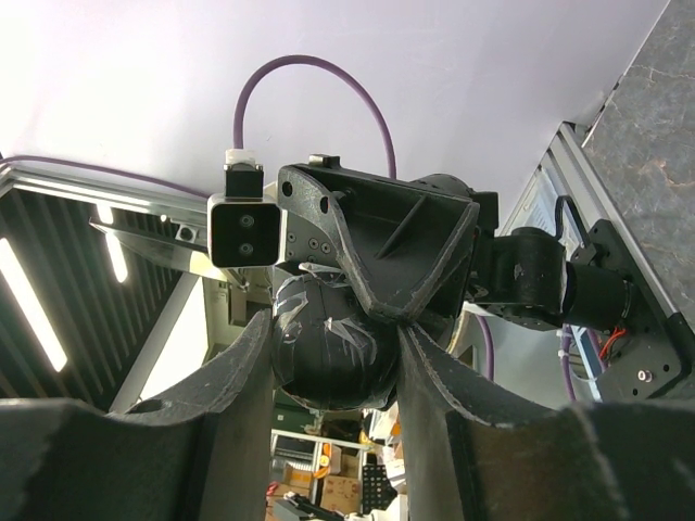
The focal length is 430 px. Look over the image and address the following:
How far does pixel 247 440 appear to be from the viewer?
0.260 ft

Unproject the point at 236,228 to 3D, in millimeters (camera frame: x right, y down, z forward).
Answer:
(-65, -20, 253)

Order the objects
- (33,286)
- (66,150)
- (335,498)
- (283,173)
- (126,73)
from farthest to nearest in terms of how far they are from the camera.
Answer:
(335,498) > (33,286) > (66,150) > (126,73) > (283,173)

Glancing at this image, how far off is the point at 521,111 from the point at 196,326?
434.7 centimetres

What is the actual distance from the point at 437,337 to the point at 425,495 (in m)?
0.104

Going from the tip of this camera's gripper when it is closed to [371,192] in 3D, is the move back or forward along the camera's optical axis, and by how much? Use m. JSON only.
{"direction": "forward", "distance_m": 0.050}

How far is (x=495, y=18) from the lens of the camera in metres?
0.537

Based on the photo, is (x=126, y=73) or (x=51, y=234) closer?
(x=126, y=73)

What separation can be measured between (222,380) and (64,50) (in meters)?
0.727

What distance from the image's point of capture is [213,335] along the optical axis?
4.578m

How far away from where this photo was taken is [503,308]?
15.42 inches

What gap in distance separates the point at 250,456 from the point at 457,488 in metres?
0.041

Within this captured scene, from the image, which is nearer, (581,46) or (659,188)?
(659,188)

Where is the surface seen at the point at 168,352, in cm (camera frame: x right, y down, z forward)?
(-177.0, 91.0, 423.8)

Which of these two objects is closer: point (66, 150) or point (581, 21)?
point (581, 21)

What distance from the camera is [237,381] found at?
0.282 feet

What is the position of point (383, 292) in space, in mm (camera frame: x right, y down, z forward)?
(12, 10, 134)

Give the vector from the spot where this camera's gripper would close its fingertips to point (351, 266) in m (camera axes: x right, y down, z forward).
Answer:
(0.004, -0.019, 0.002)

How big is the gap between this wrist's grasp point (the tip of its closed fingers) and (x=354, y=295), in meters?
0.013

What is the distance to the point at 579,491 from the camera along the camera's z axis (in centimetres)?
3.5

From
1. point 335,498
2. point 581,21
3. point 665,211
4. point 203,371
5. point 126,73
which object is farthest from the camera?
point 335,498

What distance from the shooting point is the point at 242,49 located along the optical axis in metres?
0.588

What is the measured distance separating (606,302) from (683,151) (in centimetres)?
15.4

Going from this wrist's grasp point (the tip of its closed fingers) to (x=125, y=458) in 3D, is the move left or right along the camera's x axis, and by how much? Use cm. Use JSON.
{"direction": "left", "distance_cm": 2.0}

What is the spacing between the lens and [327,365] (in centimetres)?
12.2

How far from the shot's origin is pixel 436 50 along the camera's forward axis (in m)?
0.570

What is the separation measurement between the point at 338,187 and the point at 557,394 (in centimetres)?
43.6
